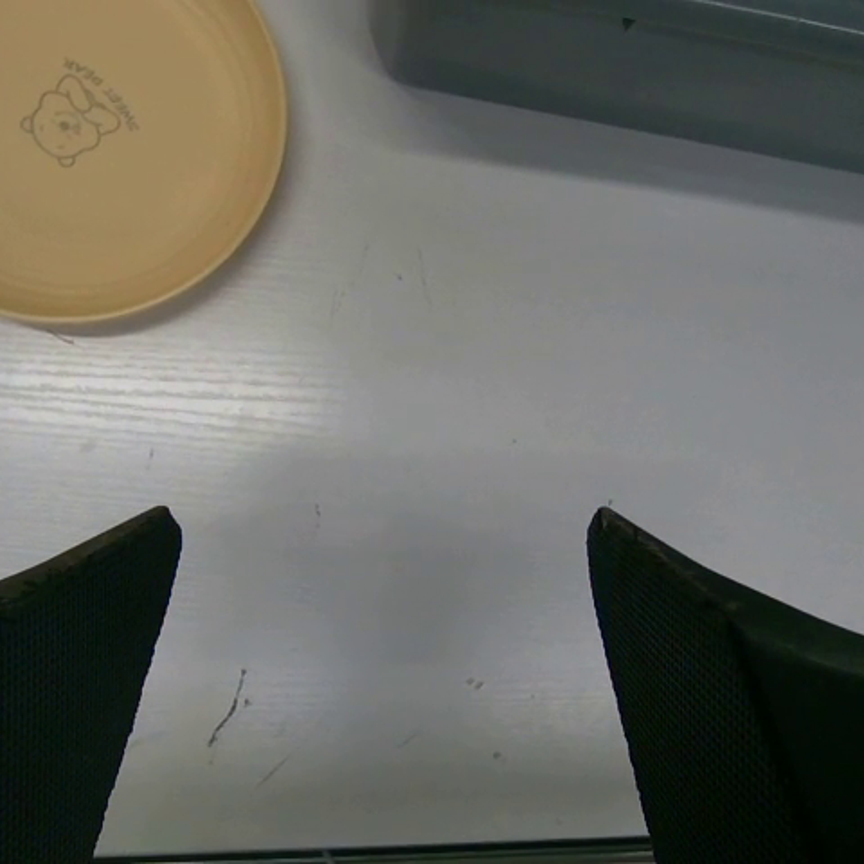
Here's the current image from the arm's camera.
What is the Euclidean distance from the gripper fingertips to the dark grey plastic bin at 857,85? 29.0 cm
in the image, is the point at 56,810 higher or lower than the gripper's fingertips lower
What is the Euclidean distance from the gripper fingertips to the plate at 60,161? 27.5 cm
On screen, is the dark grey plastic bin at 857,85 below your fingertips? no
